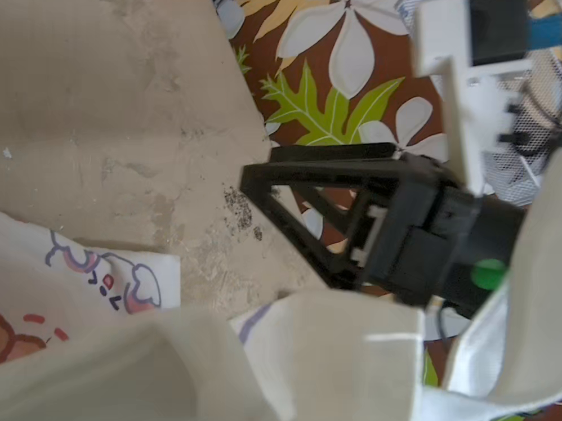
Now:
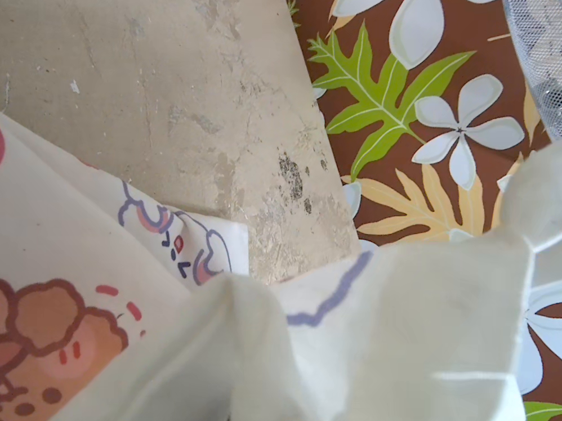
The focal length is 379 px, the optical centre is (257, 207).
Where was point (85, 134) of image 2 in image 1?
[16, 192]
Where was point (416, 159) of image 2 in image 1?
hidden
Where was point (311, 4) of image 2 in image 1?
[259, 49]
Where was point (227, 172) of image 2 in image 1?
[165, 210]
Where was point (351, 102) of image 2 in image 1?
[304, 132]
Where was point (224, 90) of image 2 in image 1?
[163, 138]
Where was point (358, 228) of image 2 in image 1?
hidden
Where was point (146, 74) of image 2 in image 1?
[79, 133]
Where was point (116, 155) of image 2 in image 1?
[48, 206]
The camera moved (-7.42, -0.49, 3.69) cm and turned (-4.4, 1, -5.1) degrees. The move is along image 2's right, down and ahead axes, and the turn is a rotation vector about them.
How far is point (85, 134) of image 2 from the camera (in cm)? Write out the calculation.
Same point in image 1: (16, 192)
Lens distortion: small
With the camera's turn undone = (16, 192) rotated by (4.4, -1, 5.1) degrees = (8, 140)
Disparity in x = 8 − 85 = -77 px
Pixels from centre = 8 − 257 = -249 px
Depth = (focal length × move right − pixels from centre × move ahead) / disparity = (379 × (-7.42) − (-249) × 3.69) / (-77) = (-2812.18 − (-918.81)) / (-77) = -1893.37 / (-77) = 24.6 cm
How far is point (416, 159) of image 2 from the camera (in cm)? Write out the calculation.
Same point in image 1: hidden, so can't triangulate
Depth by eye ≈ 60.3 cm
